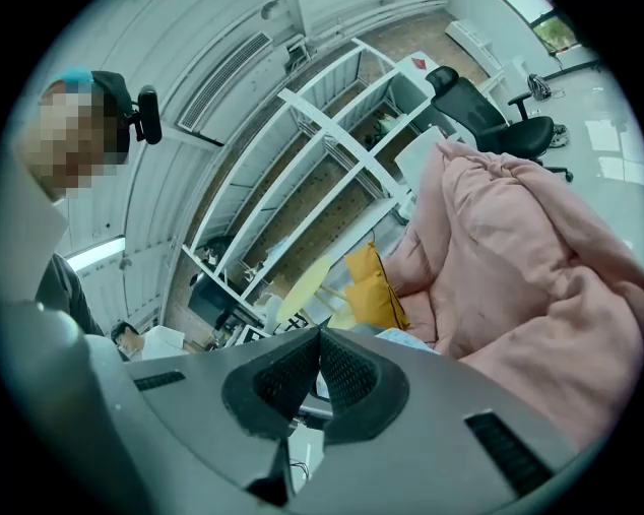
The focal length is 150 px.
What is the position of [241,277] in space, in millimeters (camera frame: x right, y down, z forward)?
(-1300, 329, 2298)

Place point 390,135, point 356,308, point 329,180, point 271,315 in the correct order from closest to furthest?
point 356,308, point 390,135, point 271,315, point 329,180

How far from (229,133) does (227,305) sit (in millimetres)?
2436

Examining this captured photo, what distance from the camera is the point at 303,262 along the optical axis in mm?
2188

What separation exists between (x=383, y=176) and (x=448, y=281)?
3.553ft

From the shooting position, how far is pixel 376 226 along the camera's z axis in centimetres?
183.1

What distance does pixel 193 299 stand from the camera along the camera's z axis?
2.026m

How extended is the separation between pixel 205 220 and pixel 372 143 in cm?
187.4

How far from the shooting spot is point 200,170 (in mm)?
1846

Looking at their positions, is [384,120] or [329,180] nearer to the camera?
[384,120]

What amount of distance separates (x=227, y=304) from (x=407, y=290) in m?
2.463

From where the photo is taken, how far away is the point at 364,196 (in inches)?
70.99

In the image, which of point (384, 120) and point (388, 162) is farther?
point (388, 162)

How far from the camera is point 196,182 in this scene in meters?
1.958

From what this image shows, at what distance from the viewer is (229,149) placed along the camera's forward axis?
1.639m

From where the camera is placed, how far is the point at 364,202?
5.994ft

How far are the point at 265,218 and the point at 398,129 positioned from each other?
5.476ft

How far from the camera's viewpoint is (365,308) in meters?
0.481

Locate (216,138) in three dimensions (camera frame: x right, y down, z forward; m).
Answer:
(-1.280, -1.442, 1.362)

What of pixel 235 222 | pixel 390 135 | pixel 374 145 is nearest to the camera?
pixel 390 135

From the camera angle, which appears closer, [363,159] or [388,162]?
[363,159]

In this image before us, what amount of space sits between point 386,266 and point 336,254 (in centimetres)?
82.3

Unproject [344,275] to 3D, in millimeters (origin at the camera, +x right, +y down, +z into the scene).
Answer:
(303, 243, 2011)
